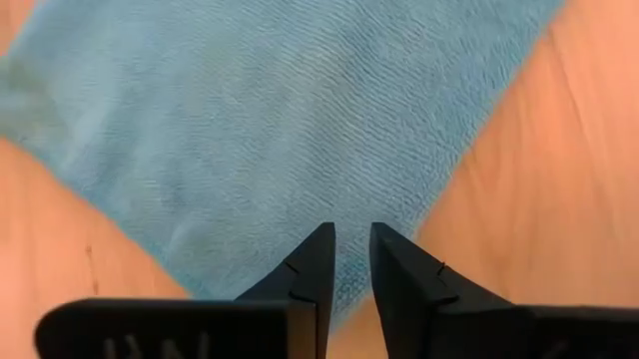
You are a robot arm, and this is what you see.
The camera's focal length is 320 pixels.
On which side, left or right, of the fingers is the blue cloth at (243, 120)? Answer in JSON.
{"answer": "left"}
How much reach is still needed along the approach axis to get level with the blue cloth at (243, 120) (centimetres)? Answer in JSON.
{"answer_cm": 3.9}
